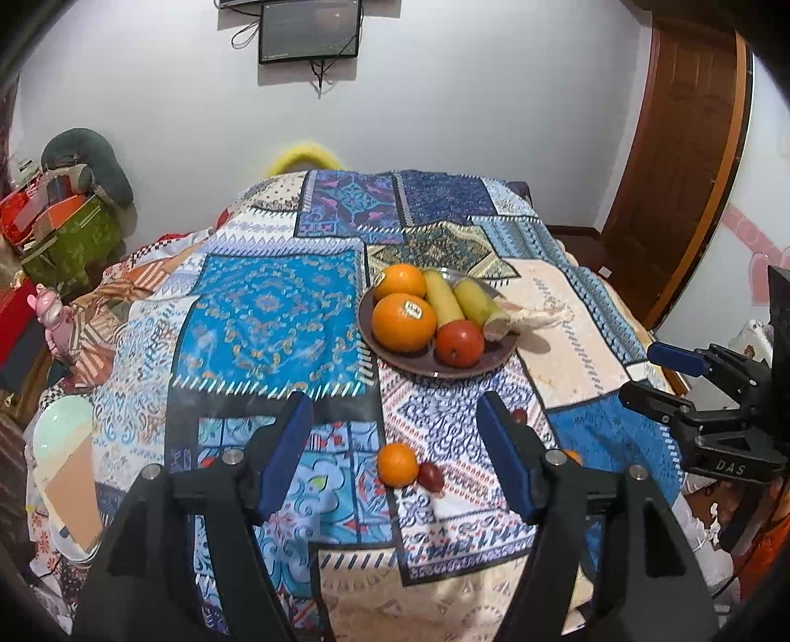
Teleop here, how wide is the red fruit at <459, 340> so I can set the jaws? Around 4.9 cm.
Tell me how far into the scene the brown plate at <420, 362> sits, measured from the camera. Around 31.2 cm.
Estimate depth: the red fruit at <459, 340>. Around 28.9 cm.
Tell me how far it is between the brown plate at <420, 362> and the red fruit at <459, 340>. Around 4.9 cm.
